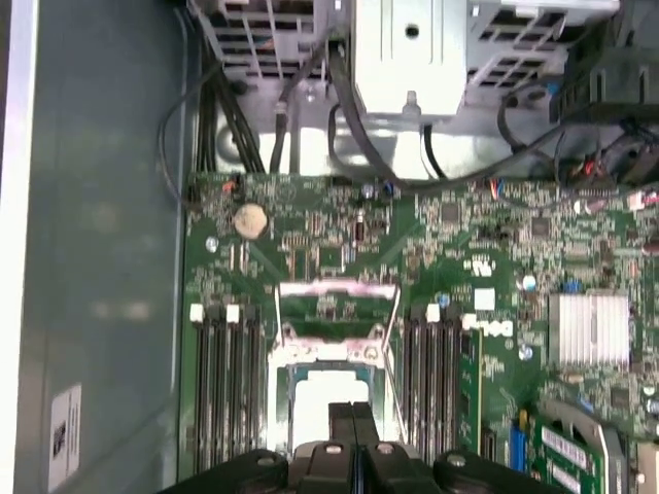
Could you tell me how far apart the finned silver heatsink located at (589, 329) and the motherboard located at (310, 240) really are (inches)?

roughly 7.0in

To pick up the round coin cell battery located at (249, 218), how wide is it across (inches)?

roughly 0.8in

